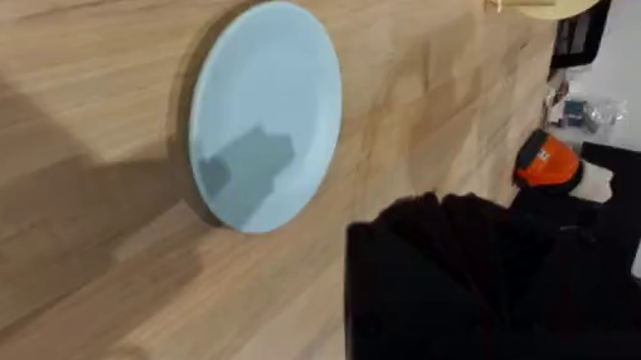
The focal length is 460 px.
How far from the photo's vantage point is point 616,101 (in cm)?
211.2

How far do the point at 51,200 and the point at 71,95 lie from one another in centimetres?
3.5

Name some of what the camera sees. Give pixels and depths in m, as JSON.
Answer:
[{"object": "blue plate", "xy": [266, 117], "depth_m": 0.228}]

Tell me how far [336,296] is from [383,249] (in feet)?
0.682

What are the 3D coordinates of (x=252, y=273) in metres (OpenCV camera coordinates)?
(-0.037, 0.052, 0.255)

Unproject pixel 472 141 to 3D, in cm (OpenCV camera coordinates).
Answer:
(19.8, -5.0, 58.8)

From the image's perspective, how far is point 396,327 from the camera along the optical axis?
125 mm

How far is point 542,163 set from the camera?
89.7cm

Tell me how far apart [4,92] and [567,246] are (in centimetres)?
18.2

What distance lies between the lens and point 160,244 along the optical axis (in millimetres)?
196

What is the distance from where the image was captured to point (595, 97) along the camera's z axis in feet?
7.129

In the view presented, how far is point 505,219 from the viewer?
0.552 ft

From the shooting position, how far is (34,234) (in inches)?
5.96

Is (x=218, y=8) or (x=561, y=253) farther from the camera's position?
(x=218, y=8)

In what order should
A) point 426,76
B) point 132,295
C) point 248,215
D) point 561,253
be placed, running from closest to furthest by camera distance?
point 561,253 → point 132,295 → point 248,215 → point 426,76

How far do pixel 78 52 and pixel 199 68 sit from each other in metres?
0.051

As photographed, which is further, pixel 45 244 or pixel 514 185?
pixel 514 185

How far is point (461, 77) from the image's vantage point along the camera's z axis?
493mm
